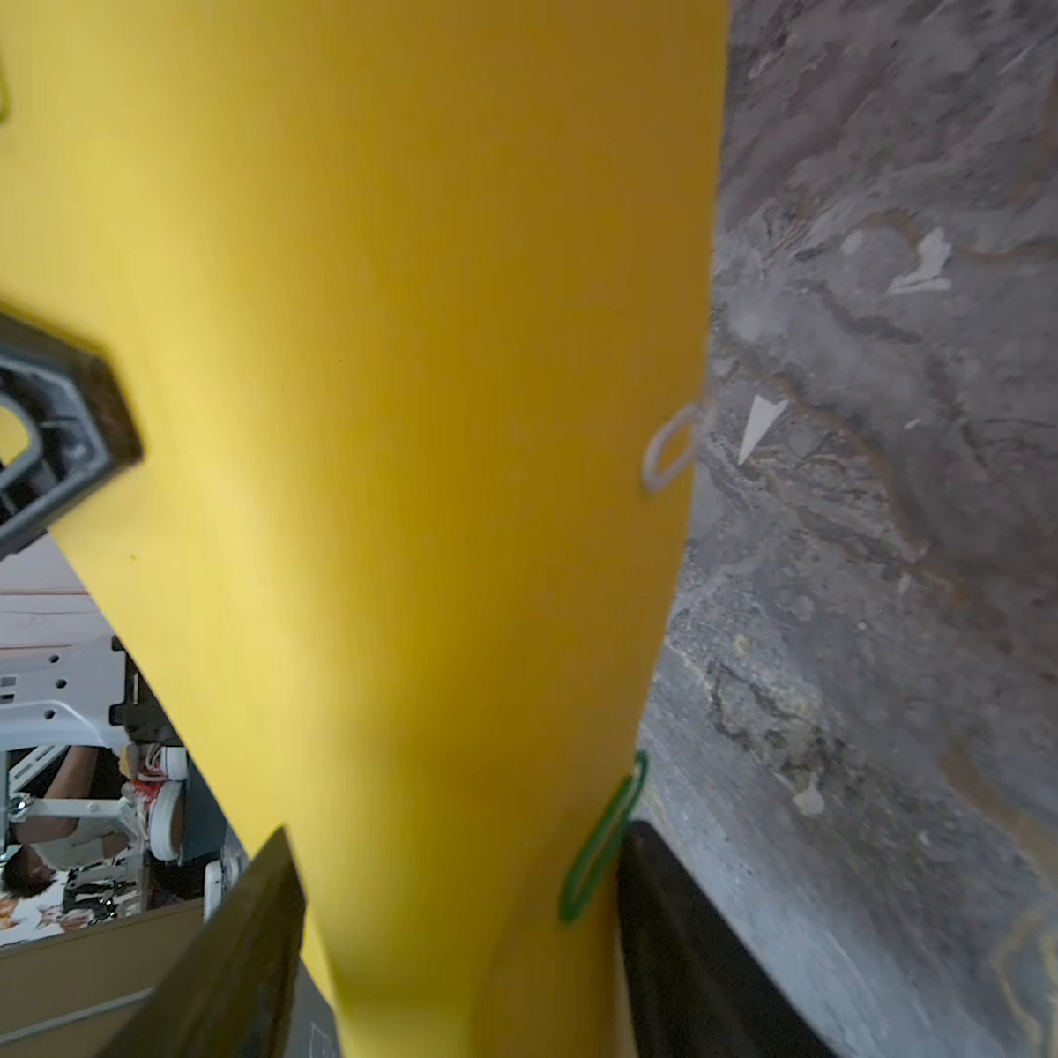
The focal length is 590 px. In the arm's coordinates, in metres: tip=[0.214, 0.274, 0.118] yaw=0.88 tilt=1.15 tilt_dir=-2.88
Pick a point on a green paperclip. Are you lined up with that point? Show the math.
Green paperclip: pixel (606, 838)
Where the gripper would land, going straight down: (469, 858)
Error right in the image ≈ 0.018 m
Error up in the image ≈ 0.007 m
Image right, in the arm's axes = (cos(yaw), sin(yaw)) = (cos(0.88), sin(0.88)) = (0.637, 0.771)
Image up, in the arm's axes = (-sin(yaw), cos(yaw)) = (-0.771, 0.637)
Move = error right * image right + error up * image up = 0.018 * (0.637, 0.771) + 0.007 * (-0.771, 0.637) = (0.006, 0.018) m
New position = tip + move = (0.214, 0.274) + (0.006, 0.018) = (0.220, 0.292) m
Distance to move = sqrt(0.006^2 + 0.018^2) = 0.019 m
Lined up (within 0.02 m)? 0.019 < 0.02, so yes
